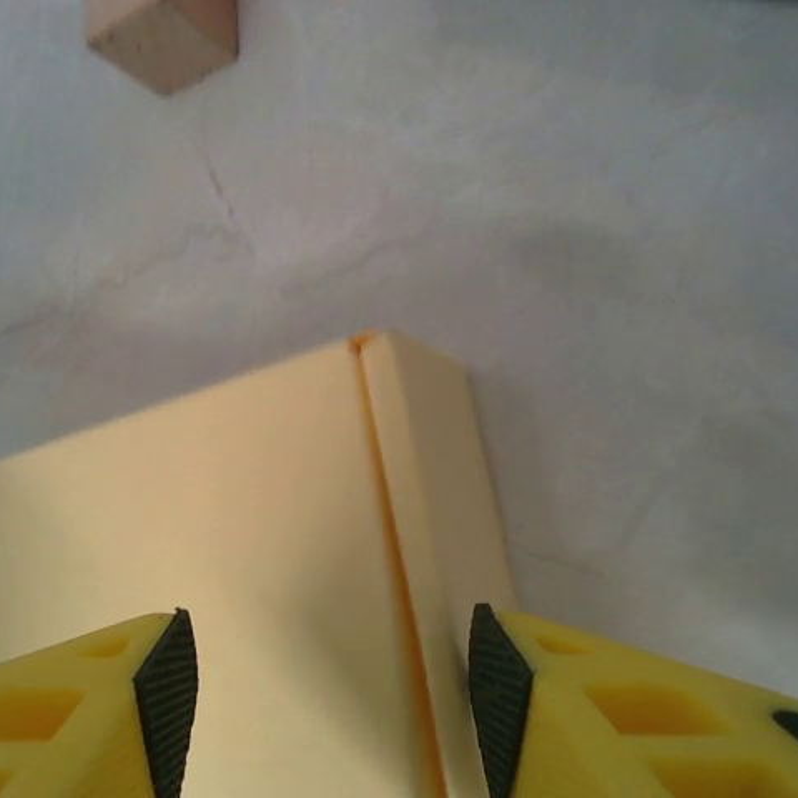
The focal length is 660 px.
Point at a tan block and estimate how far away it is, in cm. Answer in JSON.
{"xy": [163, 34], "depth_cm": 17.1}
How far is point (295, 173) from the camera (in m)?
0.17
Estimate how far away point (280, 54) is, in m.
0.18
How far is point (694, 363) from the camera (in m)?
0.12
